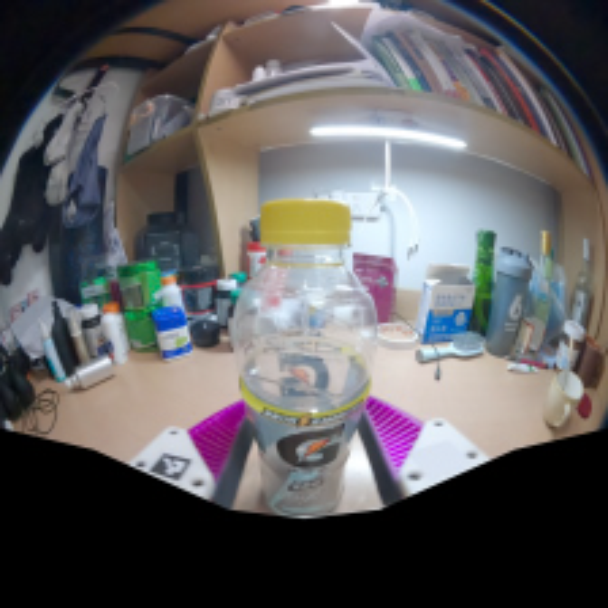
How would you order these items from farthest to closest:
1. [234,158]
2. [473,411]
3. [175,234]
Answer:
[175,234]
[234,158]
[473,411]

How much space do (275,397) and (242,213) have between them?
597 millimetres

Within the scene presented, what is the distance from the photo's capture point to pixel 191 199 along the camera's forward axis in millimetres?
771

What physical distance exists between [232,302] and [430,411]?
431 millimetres

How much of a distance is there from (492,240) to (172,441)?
23.91 inches

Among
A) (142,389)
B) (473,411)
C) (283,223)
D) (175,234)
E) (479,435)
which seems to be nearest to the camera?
(283,223)

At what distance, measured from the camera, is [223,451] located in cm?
8.6

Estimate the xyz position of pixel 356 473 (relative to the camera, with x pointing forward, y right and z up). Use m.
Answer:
(0.186, 0.051, -0.170)

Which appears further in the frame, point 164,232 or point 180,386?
point 164,232

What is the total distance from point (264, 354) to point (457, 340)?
0.47 m

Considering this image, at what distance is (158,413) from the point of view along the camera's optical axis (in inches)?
9.73

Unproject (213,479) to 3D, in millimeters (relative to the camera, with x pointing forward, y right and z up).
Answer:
(61, -33, -62)

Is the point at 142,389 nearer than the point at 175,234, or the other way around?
the point at 142,389

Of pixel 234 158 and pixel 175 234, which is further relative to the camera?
pixel 175 234

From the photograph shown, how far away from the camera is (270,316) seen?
0.08 meters

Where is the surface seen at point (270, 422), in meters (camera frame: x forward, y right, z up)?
(0.084, -0.014, -0.047)

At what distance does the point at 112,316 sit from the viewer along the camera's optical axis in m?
0.33

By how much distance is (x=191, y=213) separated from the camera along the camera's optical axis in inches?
30.88

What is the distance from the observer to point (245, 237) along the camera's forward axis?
0.59 m

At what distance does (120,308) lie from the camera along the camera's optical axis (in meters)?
0.42

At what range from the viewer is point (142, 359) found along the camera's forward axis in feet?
1.22

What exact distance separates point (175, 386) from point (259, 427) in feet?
0.97

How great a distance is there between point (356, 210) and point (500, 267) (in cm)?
44.0
